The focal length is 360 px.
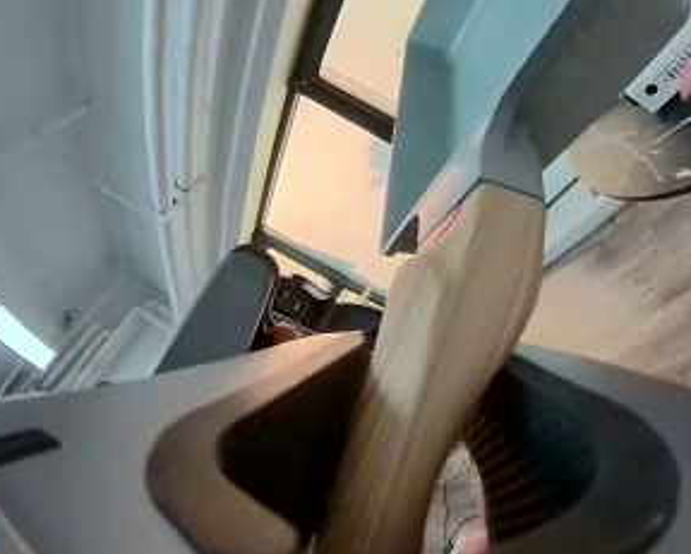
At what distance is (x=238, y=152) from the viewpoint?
7.241 ft

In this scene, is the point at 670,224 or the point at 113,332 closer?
the point at 670,224

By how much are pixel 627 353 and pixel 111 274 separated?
4.97m

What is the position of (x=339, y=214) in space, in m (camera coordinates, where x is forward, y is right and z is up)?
(2.815, -0.053, 0.474)

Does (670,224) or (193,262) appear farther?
(193,262)

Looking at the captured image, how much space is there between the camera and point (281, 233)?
3358 mm

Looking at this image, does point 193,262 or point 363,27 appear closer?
point 363,27

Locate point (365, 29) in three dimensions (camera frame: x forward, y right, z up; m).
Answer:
(1.561, 0.061, 1.239)

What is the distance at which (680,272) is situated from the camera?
0.97m

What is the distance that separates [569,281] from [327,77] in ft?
5.76

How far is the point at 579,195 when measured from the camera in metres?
1.66

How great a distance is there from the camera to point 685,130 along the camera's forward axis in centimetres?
36.4

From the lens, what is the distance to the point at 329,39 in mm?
1666

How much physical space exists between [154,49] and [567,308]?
2.11 meters

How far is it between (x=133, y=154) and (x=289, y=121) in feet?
4.40

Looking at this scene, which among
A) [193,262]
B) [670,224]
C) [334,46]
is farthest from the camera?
[193,262]

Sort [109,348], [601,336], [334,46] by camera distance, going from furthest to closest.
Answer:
[109,348]
[334,46]
[601,336]

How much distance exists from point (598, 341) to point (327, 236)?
2.24 metres

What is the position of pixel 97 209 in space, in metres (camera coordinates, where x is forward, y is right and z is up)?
(3.353, -2.462, 0.514)

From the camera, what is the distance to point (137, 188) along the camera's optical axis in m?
2.94

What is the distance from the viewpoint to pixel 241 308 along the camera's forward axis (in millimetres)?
167

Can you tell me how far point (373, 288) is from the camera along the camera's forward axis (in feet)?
11.32

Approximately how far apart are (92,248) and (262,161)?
8.214ft
